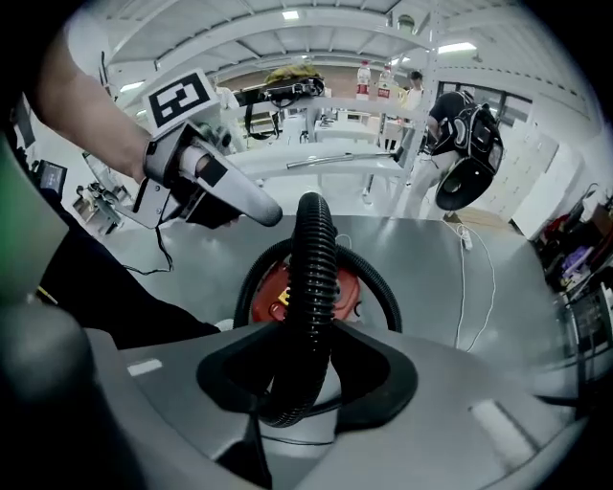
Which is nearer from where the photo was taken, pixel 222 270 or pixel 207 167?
pixel 207 167

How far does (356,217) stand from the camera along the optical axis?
1.059m

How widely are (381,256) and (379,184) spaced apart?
1.161 m

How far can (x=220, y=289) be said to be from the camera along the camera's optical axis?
29.63 inches

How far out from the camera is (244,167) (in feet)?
3.024

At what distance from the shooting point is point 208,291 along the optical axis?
74.3cm

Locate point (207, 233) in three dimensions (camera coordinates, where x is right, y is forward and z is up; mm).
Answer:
(-789, 1021, 127)

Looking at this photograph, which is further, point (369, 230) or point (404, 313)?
point (369, 230)

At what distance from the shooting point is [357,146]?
1046 millimetres

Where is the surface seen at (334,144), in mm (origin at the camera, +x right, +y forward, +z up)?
(247, 1106, 927)

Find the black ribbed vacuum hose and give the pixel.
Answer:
[315, 277]

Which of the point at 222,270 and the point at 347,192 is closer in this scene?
the point at 222,270

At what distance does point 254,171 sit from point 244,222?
39.1 centimetres

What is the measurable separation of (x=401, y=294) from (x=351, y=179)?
1.445 metres

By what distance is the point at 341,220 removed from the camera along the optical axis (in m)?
1.047

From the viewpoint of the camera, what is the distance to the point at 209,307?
689 millimetres

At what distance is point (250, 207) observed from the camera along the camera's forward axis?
128 mm

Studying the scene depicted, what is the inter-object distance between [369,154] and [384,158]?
13.1cm
